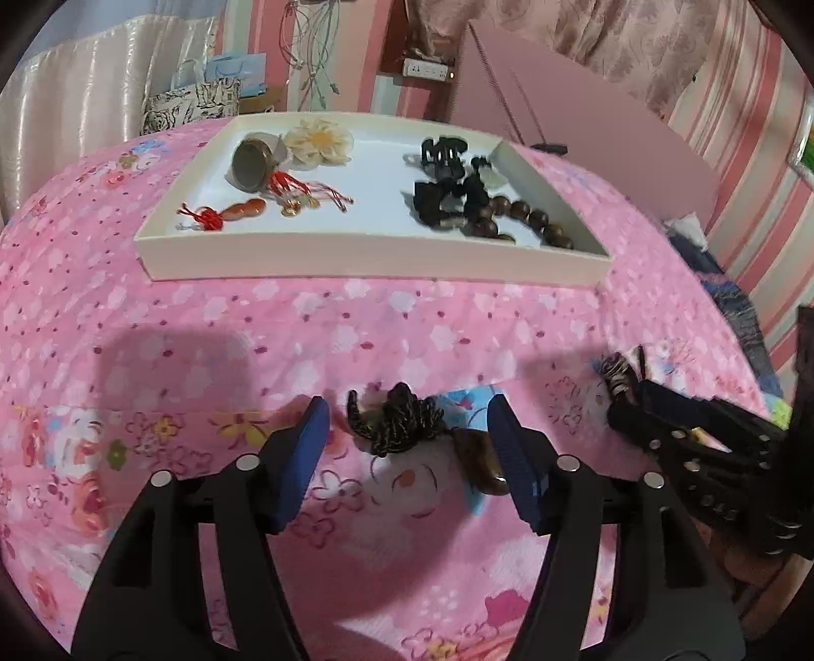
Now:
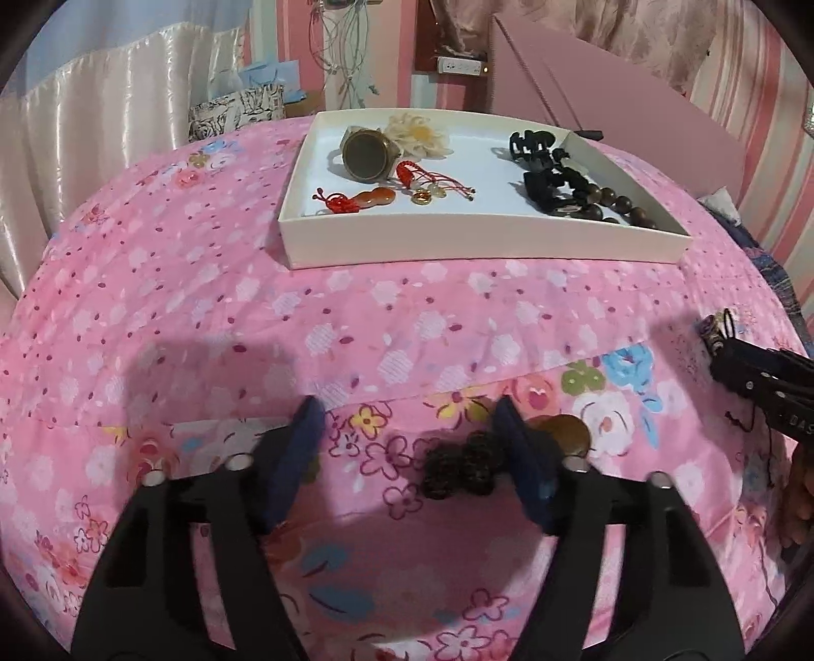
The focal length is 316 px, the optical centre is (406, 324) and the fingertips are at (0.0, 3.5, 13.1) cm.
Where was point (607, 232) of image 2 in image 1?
[488, 251]
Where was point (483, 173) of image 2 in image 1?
[376, 181]
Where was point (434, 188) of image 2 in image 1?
[306, 199]
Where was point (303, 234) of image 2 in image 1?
[155, 251]
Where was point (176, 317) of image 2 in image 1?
[68, 317]
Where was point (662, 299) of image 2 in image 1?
[551, 330]
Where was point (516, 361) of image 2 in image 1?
[310, 391]
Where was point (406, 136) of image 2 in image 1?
[304, 142]
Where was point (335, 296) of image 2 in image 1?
[174, 309]
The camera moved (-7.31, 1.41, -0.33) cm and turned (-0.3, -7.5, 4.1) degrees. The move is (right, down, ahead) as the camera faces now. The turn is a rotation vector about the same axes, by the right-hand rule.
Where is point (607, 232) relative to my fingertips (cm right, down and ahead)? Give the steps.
In image 1: (488, 251)
Lens distortion: too large to triangulate
Depth by eye ≈ 17.5 cm
Right of the camera ≈ 13.6 cm
Down from the camera ≈ -6.2 cm
Offset = (right, down, depth) - fingertips = (13.6, -6.2, 17.5) - (0.0, 3.5, 13.1) = (13.6, -9.7, 4.4) cm
Between the fingers? no
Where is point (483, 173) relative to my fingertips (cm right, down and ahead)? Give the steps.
In image 1: (376, 181)
Lens distortion: too large to triangulate
Depth by eye ≈ 26.3 cm
Right of the camera ≈ 7.1 cm
Down from the camera ≈ -14.1 cm
Offset = (right, down, depth) - fingertips = (7.1, -14.1, 26.3) - (0.0, 3.5, 13.1) = (7.1, -17.6, 13.2) cm
Between the fingers? no
